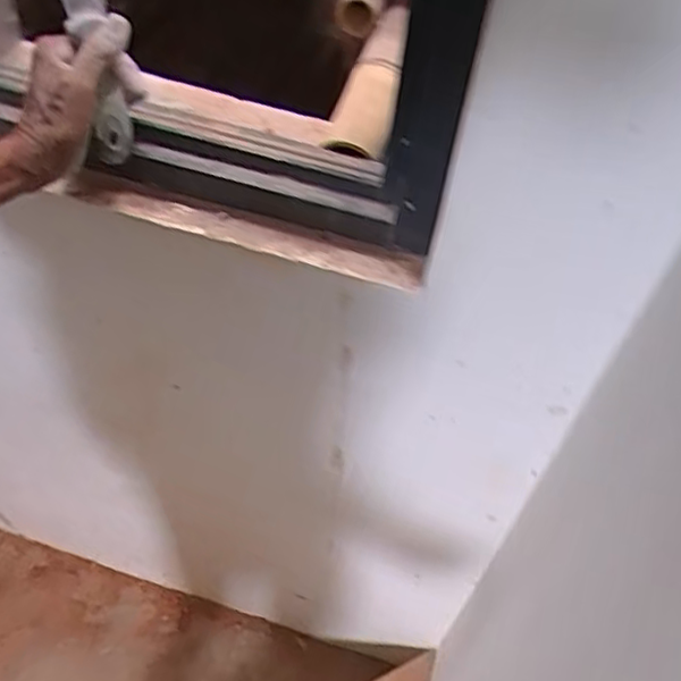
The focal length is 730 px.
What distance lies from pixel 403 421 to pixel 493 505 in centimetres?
15.7

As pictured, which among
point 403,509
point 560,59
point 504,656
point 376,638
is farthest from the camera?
point 376,638

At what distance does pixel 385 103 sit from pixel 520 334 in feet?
0.80

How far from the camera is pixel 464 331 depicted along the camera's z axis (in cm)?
65.1

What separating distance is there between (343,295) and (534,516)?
0.942 ft

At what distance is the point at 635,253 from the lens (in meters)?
0.53

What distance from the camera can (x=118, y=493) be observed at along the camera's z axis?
111.8 cm

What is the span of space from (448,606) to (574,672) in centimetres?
41.0

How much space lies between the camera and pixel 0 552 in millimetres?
1412

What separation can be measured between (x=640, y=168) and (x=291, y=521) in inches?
28.85

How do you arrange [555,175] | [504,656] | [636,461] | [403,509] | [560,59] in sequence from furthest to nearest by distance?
[403,509], [504,656], [636,461], [555,175], [560,59]

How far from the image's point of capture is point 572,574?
695 mm

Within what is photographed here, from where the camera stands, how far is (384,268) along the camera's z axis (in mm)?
631

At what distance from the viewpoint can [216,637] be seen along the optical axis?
1367mm

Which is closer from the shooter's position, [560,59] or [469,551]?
[560,59]

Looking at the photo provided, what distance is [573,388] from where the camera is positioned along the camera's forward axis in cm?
63.9

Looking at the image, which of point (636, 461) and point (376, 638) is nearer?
point (636, 461)

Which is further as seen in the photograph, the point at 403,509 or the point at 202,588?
the point at 202,588

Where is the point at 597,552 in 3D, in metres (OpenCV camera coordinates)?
(0.235, 0.193, 0.679)

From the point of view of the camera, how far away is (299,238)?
637 mm

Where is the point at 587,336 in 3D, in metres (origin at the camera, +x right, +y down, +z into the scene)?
(0.202, -0.003, 0.601)

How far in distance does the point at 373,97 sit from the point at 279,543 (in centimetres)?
69.7

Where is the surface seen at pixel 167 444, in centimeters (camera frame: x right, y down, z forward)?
(-22.3, 13.3, 95.6)
